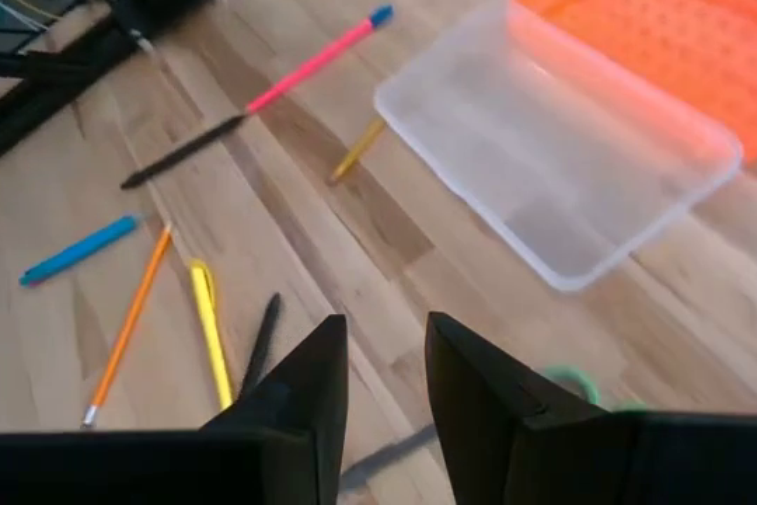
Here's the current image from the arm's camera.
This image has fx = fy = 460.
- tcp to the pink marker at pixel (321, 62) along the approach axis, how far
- Around 38.6 cm to go.
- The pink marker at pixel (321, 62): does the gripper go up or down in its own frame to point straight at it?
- It's up in the gripper's frame.
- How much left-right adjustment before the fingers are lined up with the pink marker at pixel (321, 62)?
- I'd say 2.9 cm to the left.
